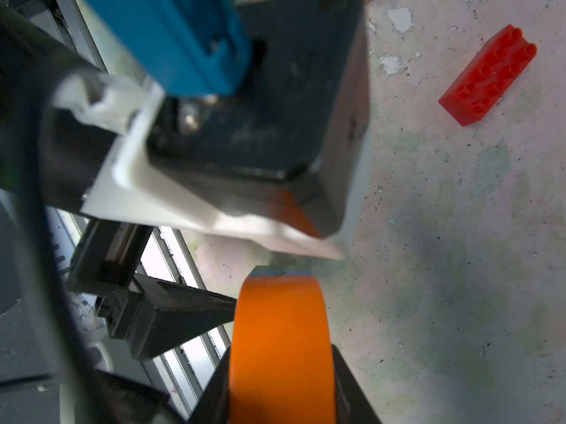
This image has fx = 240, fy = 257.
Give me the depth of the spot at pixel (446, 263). 23.0 cm from the camera.
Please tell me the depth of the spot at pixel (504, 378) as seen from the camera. Its depth is about 24.0 cm.
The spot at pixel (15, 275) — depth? Close to 21.7 cm.
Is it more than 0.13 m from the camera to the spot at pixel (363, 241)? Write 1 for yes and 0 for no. 1
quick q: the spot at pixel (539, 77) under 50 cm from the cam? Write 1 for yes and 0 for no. 1
